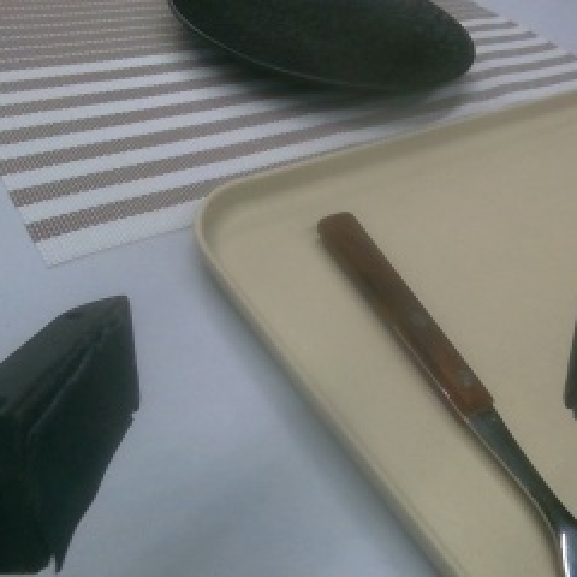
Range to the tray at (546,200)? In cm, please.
28.0 centimetres
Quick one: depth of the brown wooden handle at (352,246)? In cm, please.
21.4 centimetres
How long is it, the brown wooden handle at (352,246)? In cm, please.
9.7 centimetres
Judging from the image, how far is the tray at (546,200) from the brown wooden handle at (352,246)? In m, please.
0.132 metres
